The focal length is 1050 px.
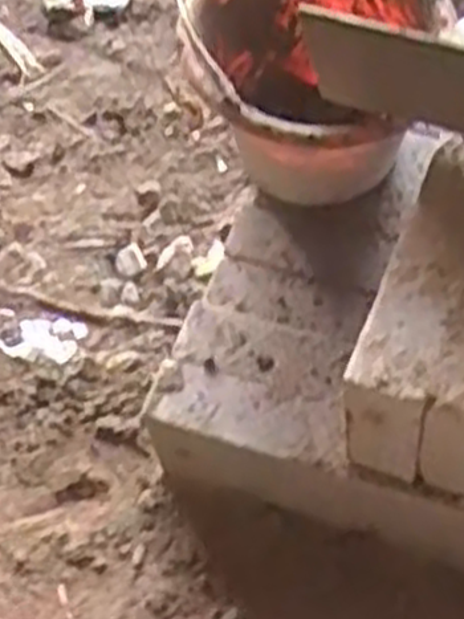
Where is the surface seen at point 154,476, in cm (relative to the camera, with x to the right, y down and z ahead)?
(-9.6, 20.7, 130.0)

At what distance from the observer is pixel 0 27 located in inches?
66.60

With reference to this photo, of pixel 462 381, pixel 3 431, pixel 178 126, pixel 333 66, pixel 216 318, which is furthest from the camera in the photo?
pixel 178 126

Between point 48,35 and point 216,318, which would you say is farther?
point 48,35

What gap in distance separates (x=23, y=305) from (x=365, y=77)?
0.600 meters

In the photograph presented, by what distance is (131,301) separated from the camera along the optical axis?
4.712 ft

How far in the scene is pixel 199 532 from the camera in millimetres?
1263

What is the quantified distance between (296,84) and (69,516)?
1.979ft

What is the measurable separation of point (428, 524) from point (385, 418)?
22.1 centimetres

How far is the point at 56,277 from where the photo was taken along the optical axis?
4.828ft

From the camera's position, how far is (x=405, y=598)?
48.24 inches

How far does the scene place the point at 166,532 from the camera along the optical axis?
126.4 centimetres

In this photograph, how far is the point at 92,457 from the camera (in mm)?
1320

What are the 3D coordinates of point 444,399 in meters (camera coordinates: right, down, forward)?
(0.184, 0.078, 0.896)

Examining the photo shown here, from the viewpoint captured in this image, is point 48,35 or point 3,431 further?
point 48,35

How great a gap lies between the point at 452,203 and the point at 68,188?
0.699 meters

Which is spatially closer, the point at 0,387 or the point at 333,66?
the point at 333,66

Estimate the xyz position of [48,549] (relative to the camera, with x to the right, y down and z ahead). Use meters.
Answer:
(-0.220, 0.288, 1.265)

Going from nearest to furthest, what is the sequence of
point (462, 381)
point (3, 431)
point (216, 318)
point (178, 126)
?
point (462, 381) < point (216, 318) < point (3, 431) < point (178, 126)

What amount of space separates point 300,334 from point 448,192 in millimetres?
257

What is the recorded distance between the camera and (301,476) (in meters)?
1.117

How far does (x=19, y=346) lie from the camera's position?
1.399 m

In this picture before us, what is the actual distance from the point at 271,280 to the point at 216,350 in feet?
0.367
